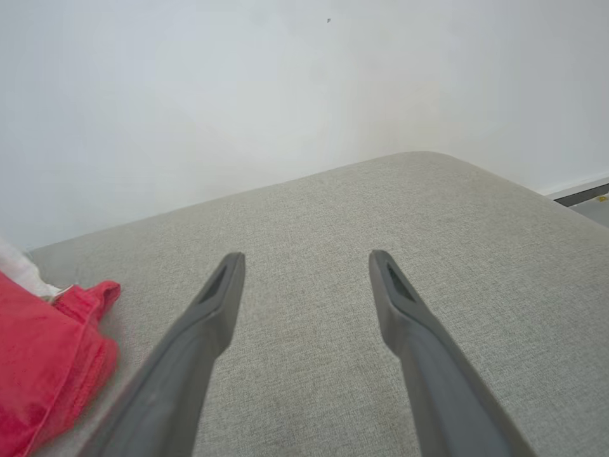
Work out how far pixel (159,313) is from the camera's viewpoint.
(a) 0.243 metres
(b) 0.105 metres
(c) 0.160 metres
a
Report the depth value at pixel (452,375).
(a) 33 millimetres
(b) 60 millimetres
b
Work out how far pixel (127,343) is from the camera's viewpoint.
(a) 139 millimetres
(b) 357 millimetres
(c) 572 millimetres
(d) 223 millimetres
d
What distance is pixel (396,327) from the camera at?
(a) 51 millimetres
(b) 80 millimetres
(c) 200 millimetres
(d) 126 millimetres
b
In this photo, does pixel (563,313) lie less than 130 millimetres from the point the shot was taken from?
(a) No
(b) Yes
a
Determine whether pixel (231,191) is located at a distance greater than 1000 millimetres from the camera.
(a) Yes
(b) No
b
